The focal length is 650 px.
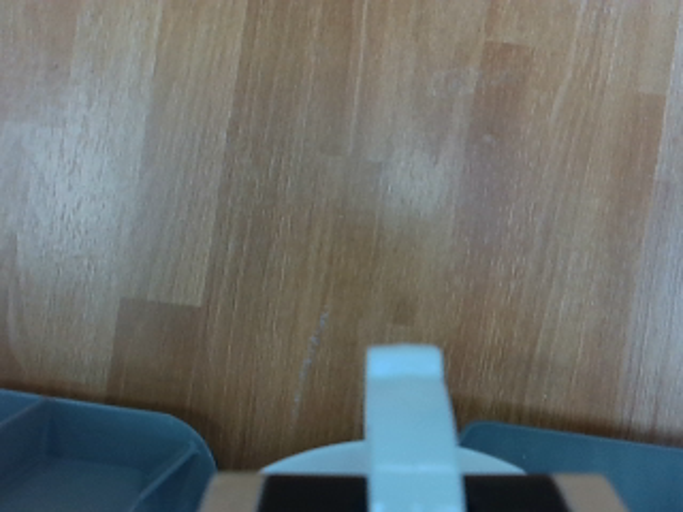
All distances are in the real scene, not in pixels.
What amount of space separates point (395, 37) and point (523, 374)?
124 millimetres

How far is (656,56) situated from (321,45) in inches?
4.53

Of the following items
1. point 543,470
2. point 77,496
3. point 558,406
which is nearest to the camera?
point 77,496

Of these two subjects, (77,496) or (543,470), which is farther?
(543,470)

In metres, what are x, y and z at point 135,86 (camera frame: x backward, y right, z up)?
(-0.220, -0.073, 0.057)

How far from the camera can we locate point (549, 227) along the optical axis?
22.7 cm

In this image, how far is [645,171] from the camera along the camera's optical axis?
22.7 centimetres

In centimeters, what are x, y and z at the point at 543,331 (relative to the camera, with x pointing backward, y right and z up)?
(-22.8, 6.6, -2.7)

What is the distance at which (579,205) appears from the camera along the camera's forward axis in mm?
227

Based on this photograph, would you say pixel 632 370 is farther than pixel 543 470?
Yes

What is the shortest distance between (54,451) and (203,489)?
0.049 metres

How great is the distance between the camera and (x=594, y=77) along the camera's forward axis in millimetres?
226

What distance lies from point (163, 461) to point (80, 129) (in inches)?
4.46

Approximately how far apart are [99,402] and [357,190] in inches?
4.47

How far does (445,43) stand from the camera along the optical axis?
223 millimetres

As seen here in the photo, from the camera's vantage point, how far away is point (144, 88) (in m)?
0.221

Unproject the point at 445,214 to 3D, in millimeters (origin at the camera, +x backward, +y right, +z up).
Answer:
(-225, 32, 14)

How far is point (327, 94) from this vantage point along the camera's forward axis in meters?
0.223

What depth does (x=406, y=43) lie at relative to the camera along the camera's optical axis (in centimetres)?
22.3

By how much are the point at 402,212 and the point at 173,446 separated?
108 millimetres

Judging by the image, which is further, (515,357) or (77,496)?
(515,357)

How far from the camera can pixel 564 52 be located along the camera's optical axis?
225 millimetres

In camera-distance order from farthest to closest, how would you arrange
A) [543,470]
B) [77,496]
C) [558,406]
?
[558,406] → [543,470] → [77,496]
